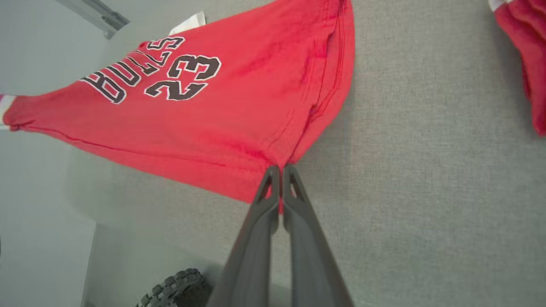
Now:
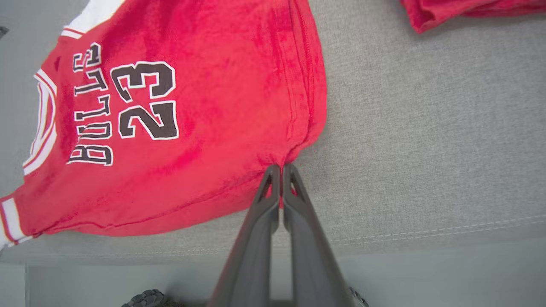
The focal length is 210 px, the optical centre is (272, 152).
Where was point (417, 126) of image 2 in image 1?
[499, 234]
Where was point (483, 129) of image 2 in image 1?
out of view
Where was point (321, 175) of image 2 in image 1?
[382, 251]
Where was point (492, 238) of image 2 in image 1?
out of view
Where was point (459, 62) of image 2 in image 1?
out of view
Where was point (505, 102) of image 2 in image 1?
out of view
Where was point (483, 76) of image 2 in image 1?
out of view
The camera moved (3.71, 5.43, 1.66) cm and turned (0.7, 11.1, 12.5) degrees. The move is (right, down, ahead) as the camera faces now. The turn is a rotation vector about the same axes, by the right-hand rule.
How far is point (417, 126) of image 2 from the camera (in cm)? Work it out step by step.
Same point in image 1: (499, 234)
Lens distortion: too large to triangulate
Depth by eye: about 18.2 cm
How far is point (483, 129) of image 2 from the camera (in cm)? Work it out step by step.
Same point in image 1: out of view, so can't triangulate
Depth by eye: about 17.0 cm
